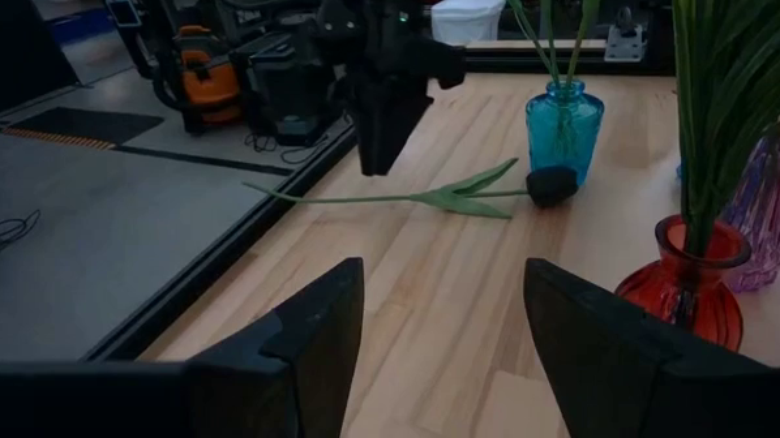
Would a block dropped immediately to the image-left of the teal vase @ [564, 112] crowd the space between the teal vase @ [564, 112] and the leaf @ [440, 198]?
yes

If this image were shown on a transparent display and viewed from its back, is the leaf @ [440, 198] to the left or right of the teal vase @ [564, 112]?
right

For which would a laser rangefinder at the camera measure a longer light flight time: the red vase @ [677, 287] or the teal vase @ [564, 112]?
the teal vase

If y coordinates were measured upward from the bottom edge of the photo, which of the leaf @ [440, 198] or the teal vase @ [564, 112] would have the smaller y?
the leaf

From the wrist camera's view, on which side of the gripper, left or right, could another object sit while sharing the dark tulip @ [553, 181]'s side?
right

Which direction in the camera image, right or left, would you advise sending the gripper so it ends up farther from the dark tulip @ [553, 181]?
left

